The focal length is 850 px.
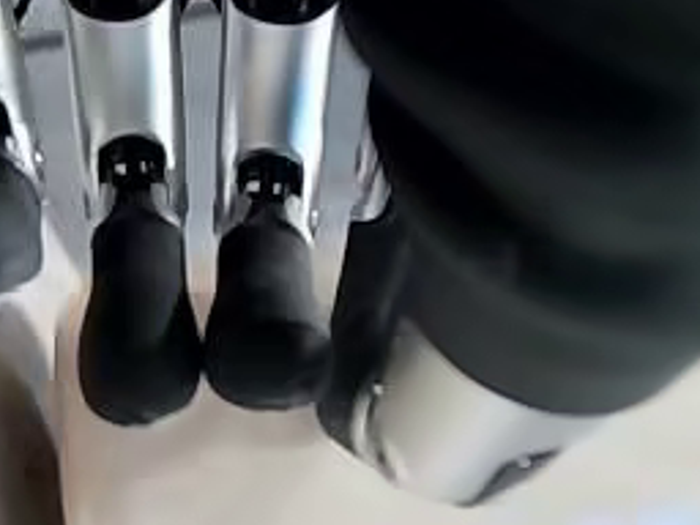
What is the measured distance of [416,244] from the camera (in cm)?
8.4

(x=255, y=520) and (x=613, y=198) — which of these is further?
(x=255, y=520)

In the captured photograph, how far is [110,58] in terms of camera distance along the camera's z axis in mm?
138

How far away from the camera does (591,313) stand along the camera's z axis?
7.6 cm

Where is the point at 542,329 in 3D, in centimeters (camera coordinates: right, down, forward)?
(1.7, 0.6, 8.1)

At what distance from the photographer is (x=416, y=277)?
91mm

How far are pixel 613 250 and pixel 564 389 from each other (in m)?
0.03

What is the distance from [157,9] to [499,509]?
10.0cm

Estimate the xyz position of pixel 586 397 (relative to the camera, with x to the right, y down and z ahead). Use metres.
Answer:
(0.023, 0.014, 0.090)

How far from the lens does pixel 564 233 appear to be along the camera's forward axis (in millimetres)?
69

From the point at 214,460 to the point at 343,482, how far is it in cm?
2.7

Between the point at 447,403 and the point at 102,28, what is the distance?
79mm

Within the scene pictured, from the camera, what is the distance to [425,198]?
78 mm

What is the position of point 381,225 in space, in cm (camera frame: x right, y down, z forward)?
(0.4, -0.5, 11.4)

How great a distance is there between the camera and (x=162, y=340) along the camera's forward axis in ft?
0.44

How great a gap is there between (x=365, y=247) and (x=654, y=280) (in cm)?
5.4

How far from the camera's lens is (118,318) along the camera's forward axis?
0.440ft

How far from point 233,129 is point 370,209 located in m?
0.04

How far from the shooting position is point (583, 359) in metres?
0.08
